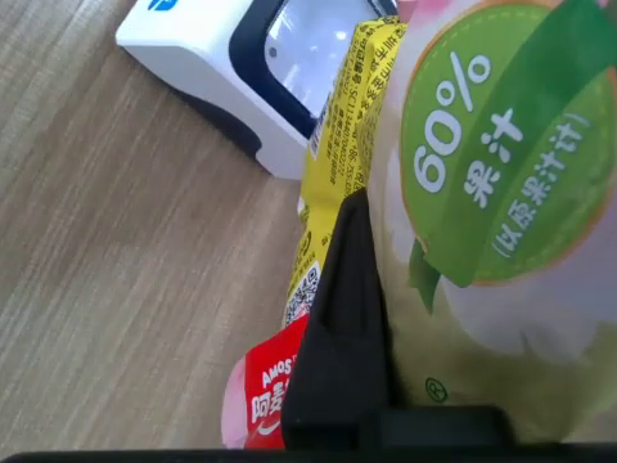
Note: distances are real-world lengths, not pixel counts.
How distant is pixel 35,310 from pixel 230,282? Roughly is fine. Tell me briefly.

Close to 11 cm.

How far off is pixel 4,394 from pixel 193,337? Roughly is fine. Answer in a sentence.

That's roughly 10 cm.

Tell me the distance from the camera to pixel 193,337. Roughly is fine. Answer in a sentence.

It's roughly 28 cm from the lens.

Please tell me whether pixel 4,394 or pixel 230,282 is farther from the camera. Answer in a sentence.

Pixel 230,282 is farther.

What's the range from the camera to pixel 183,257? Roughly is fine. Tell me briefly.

Close to 26 cm.

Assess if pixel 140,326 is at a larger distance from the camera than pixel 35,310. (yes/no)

yes

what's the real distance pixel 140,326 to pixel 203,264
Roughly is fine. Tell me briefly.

roughly 5 cm

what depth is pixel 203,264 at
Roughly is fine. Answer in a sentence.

I'd estimate 27 cm.

